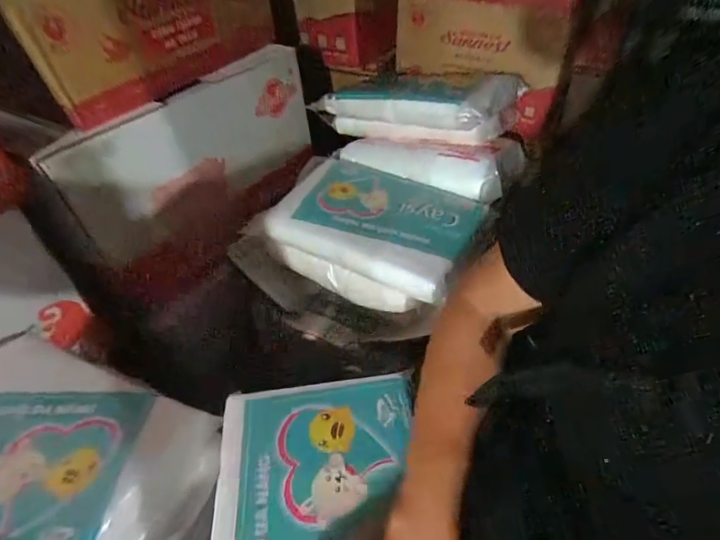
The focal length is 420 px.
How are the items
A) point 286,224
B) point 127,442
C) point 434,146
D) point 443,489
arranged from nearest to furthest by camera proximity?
point 443,489 → point 127,442 → point 286,224 → point 434,146

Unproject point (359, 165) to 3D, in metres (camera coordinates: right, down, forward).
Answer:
(0.000, -0.185, 0.734)

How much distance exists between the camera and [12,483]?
0.400m

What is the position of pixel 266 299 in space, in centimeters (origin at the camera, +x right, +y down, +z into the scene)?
(-15.9, 5.1, 72.5)

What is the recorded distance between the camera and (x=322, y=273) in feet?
2.179

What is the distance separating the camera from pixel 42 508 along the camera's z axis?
386 mm

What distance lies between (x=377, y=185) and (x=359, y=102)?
0.547ft

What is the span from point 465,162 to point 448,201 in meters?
0.085

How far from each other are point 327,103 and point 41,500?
2.203ft

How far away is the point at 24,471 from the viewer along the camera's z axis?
0.408m

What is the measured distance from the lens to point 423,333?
585 mm

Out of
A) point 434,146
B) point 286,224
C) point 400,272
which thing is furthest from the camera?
point 434,146

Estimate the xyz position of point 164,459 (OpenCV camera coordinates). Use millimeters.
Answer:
(-200, 195, 438)

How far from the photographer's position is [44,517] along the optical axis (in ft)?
1.246

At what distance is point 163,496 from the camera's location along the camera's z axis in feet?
1.386

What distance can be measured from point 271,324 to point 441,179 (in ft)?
1.233

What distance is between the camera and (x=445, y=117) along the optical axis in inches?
25.73

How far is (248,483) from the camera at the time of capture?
0.387 meters

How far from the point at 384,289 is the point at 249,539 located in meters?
0.338

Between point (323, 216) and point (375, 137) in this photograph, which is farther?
point (375, 137)

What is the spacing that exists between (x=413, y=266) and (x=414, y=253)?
25mm

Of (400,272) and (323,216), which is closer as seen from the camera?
(400,272)
